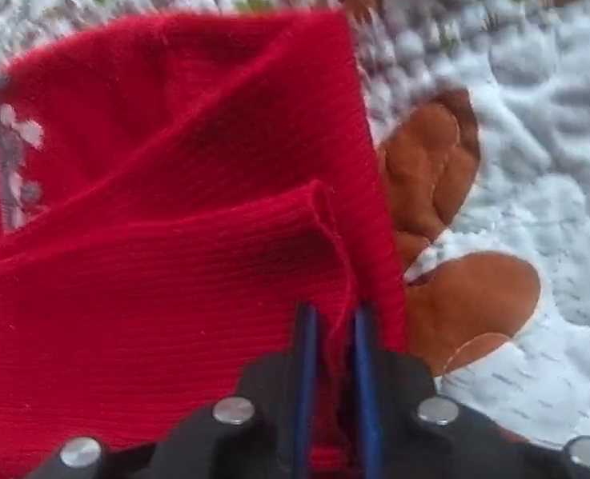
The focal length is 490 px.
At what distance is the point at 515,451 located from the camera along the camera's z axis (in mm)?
68

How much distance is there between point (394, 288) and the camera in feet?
0.401

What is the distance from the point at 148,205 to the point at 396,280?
0.273 feet

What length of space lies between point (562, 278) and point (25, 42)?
21.8cm

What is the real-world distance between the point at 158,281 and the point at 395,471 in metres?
0.101

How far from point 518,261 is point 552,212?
16mm

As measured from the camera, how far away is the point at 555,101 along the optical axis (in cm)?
10.8

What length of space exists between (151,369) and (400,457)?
0.105 meters

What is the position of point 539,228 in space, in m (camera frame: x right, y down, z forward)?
(0.062, -0.002, 0.115)

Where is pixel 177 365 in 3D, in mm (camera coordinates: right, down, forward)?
(-38, 40, 151)

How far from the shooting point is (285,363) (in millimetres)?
98

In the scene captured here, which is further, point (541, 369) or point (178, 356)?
point (178, 356)

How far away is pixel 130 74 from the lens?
0.153 meters

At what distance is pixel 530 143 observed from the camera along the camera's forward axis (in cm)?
11.4

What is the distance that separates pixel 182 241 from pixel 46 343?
0.309ft

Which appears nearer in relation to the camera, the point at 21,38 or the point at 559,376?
the point at 559,376

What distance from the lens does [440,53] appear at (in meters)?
0.121

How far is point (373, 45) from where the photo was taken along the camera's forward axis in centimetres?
13.0

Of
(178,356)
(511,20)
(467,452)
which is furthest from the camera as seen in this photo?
(178,356)

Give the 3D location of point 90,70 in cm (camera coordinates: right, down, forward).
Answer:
(-7.4, -5.8, 15.7)

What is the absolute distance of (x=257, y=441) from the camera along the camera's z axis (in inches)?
3.09

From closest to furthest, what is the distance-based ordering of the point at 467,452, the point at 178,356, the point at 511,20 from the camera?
the point at 467,452
the point at 511,20
the point at 178,356

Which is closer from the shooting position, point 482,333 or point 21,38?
point 482,333
